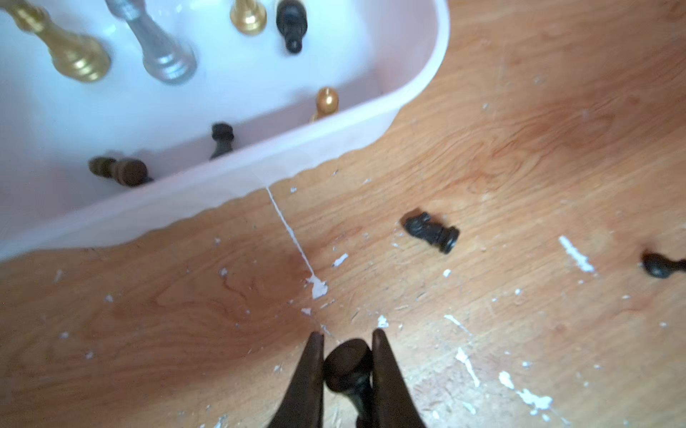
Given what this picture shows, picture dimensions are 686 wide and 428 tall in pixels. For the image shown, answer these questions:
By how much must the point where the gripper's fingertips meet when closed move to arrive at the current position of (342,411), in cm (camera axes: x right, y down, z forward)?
(-0.2, 5.6, 3.9)

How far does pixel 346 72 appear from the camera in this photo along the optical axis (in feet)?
0.57

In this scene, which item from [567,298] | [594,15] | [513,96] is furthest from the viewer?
[594,15]

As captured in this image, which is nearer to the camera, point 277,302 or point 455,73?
point 277,302

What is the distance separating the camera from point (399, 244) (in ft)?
0.51

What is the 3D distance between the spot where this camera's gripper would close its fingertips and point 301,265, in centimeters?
6.2

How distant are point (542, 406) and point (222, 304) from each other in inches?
7.73

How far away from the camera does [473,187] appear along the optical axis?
0.543 ft

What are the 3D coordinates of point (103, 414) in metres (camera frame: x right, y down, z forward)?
(-0.129, 0.103, 0.128)

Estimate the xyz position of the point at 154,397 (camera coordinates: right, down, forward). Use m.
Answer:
(-0.104, 0.097, 0.130)

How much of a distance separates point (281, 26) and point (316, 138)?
4.47 inches

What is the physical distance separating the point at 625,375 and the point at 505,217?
0.11m

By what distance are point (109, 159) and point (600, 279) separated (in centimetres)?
31.9

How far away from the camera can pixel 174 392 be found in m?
0.13

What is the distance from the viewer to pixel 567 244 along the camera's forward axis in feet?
0.53

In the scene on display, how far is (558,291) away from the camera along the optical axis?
15.5 cm

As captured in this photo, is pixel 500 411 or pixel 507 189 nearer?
pixel 500 411

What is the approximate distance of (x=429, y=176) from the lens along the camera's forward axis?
0.17 metres

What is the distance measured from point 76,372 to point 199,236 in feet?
0.29

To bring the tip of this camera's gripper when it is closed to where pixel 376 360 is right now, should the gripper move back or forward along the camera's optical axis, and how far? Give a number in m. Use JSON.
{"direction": "back", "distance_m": 0.018}

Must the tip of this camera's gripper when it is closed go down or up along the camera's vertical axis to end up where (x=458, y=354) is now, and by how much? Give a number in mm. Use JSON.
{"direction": "down", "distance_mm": 32}

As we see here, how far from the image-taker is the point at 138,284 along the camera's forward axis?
14.1 cm

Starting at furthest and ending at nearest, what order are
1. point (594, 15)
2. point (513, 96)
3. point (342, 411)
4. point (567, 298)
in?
point (594, 15)
point (513, 96)
point (567, 298)
point (342, 411)

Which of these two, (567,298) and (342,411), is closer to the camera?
(342,411)

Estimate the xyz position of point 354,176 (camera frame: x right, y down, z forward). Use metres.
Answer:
(0.005, -0.019, 0.162)

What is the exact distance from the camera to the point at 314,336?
9.1 cm

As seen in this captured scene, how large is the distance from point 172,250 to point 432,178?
171mm
